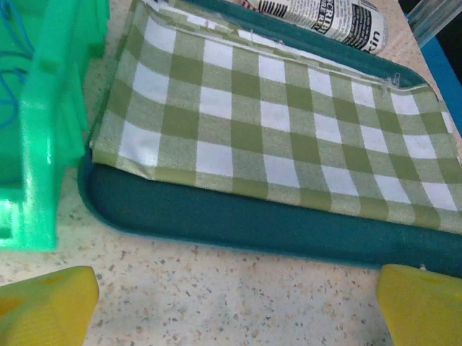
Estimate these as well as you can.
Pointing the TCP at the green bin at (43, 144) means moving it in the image up.
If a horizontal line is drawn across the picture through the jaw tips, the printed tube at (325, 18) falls above it.
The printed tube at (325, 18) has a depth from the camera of 10.4 inches.
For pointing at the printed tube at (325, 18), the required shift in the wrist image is up.
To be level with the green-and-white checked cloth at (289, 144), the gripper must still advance 5.3 inches.
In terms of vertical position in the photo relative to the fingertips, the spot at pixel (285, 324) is further down.
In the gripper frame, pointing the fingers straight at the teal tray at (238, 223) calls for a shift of 0.1 inches right and 1.4 inches down.
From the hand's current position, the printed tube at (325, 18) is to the right.
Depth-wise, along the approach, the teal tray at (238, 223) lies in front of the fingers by 3.1 inches.
